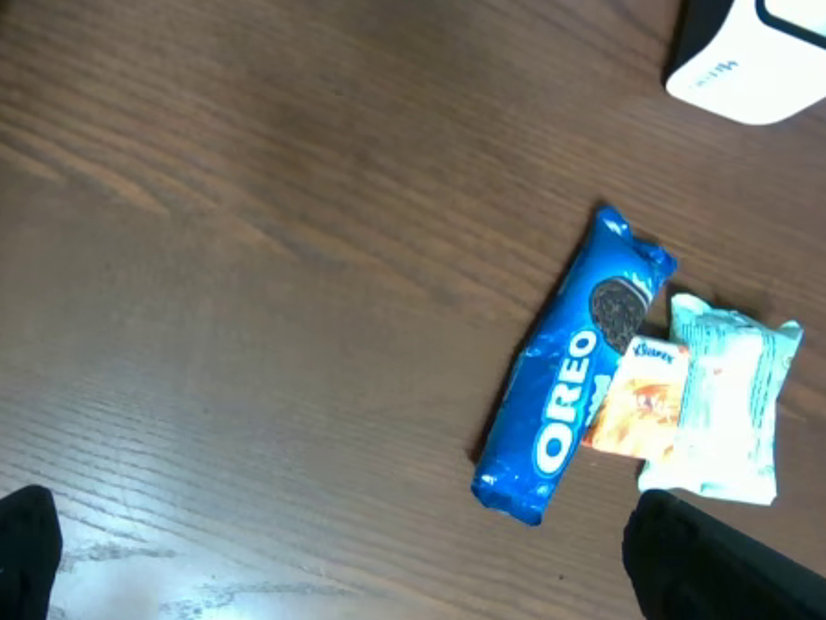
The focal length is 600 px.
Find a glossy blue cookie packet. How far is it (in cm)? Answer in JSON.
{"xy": [622, 269], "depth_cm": 35.7}
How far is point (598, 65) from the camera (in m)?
0.388
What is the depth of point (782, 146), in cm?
40.9
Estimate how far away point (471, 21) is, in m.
0.374
